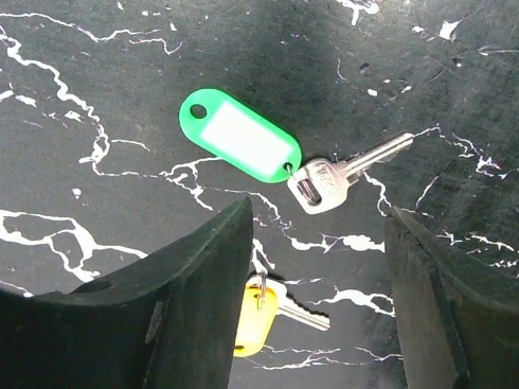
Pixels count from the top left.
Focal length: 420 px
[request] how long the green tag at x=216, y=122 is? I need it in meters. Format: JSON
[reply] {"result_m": 0.046}
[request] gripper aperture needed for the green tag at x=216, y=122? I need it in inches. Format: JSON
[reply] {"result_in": 0.9}
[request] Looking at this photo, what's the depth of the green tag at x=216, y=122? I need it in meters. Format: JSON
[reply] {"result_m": 0.150}
